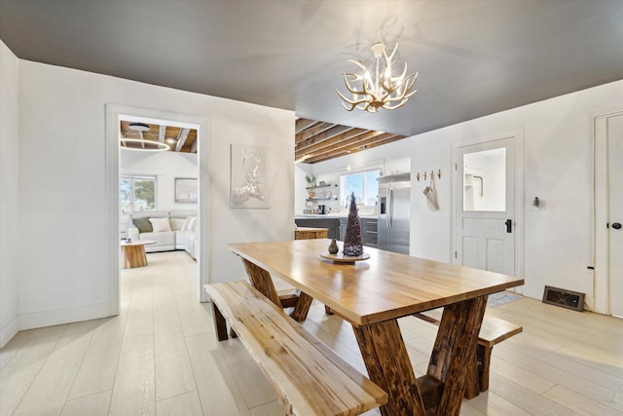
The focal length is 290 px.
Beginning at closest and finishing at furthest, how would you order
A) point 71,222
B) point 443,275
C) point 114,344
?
point 443,275 → point 114,344 → point 71,222

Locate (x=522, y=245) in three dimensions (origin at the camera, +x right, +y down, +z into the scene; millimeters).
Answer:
(2595, 467, 3566)

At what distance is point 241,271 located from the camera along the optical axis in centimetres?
347

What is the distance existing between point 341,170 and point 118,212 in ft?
20.0

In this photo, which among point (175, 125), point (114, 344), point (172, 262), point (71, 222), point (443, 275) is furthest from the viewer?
point (172, 262)

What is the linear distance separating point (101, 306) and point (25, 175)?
133cm

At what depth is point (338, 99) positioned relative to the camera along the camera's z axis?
10.9 ft

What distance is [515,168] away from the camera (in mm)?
3646

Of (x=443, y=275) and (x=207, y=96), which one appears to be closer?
(x=443, y=275)

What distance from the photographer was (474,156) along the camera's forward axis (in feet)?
13.6

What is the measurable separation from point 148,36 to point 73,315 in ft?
8.23

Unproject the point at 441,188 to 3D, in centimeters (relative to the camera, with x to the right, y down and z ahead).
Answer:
(205, -31, 457)

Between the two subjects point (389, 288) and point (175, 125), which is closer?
point (389, 288)

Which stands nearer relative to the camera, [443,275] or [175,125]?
[443,275]

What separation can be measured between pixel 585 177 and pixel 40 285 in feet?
17.7

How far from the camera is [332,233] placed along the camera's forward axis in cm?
688

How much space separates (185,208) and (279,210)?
16.5 feet

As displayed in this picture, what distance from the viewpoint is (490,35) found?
208cm

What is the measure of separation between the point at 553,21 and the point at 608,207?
2105mm

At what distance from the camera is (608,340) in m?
2.37

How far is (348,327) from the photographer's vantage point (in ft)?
8.47

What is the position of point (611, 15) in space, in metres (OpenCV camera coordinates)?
(1.91, -1.23, 1.85)

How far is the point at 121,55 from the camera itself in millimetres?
2391
